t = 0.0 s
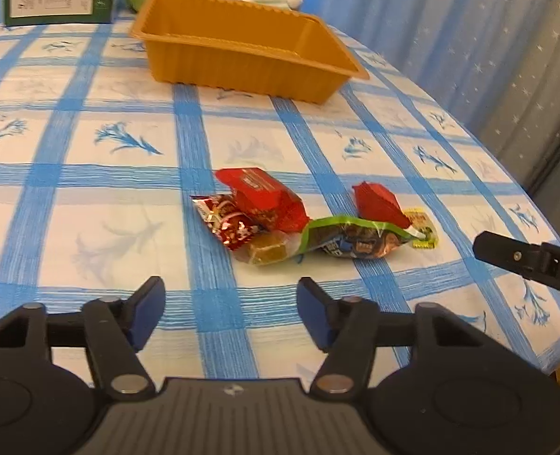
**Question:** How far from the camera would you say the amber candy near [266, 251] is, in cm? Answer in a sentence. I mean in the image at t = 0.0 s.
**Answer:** The depth is 21.3 cm.

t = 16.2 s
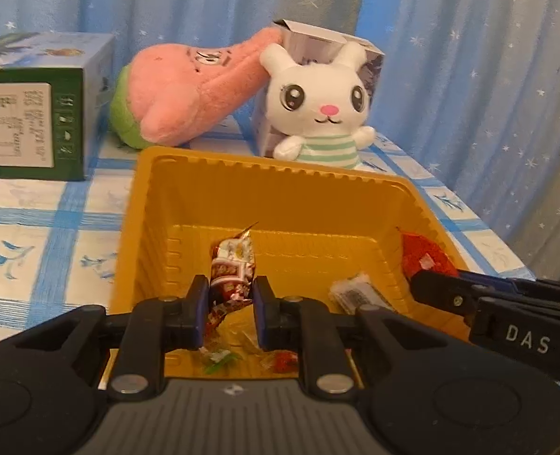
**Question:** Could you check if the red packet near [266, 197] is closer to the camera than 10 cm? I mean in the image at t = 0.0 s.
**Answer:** No.

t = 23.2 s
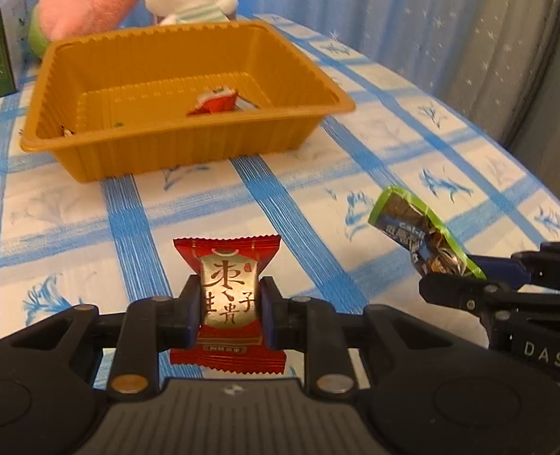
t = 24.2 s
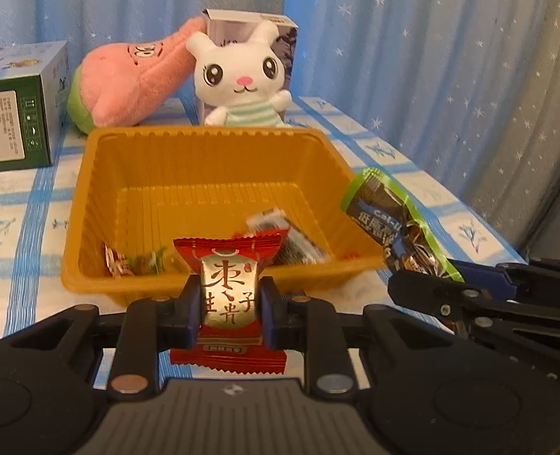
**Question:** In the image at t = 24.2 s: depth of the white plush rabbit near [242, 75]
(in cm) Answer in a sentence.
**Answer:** It's roughly 41.1 cm from the lens.

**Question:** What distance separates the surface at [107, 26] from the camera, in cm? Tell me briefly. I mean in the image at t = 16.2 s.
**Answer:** Close to 54.4 cm.

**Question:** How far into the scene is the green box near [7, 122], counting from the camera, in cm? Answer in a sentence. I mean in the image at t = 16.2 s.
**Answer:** Its depth is about 26.3 cm.

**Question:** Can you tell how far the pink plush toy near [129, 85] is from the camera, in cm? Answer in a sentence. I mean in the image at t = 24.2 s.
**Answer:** I'd say 41.3 cm.

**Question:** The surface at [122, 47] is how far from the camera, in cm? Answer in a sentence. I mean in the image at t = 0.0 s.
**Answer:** I'd estimate 39.9 cm.

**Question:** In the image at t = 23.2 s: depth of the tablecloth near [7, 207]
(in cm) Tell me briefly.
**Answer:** Around 22.7 cm.

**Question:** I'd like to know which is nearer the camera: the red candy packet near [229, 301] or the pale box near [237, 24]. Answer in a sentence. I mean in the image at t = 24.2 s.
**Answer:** I'd say the red candy packet.

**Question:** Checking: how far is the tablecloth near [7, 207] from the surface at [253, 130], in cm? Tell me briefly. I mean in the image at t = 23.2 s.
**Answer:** Looks like 22.1 cm.

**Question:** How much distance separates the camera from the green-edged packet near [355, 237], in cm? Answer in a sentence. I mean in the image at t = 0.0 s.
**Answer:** The camera is 23.1 cm from the green-edged packet near [355, 237].

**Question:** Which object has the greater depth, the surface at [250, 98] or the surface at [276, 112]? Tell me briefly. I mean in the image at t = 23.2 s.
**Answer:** The surface at [250, 98].

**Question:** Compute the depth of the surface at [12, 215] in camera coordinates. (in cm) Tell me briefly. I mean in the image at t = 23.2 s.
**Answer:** Somewhere near 22.3 cm.

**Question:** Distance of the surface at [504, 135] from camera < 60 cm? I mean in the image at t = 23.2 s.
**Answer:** No.

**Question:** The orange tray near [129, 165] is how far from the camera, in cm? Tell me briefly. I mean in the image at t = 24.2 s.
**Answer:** About 35.5 cm.

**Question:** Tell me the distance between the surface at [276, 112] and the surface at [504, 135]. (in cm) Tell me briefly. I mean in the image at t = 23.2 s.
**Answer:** About 124.1 cm.

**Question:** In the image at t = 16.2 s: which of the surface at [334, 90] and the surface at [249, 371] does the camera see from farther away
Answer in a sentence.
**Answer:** The surface at [334, 90] is more distant.

